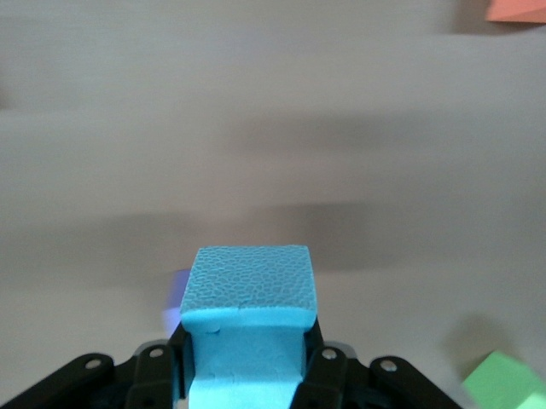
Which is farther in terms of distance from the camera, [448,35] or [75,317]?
[75,317]

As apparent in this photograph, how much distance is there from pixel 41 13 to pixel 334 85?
227 millimetres

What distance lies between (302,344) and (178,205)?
8.01 inches

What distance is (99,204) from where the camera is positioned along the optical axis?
0.965 ft

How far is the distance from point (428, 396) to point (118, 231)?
0.286 meters

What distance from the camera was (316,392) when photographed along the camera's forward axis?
3.49 inches

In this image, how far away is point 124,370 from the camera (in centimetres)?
11.3

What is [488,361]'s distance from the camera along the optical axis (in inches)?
16.01

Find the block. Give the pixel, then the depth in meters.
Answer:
[247,324], 0.131 meters

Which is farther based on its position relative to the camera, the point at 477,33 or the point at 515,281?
the point at 515,281

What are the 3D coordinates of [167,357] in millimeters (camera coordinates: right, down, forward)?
(-37, 53, 114)

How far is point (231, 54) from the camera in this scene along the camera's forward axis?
0.260 m

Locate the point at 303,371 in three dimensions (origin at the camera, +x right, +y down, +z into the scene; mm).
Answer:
(12, 69, 135)

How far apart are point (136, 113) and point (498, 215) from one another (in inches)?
14.18

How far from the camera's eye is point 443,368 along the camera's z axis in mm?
409

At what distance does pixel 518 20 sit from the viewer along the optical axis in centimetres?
25.8

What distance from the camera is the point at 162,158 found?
28.5cm

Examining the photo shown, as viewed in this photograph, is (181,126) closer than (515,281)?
Yes
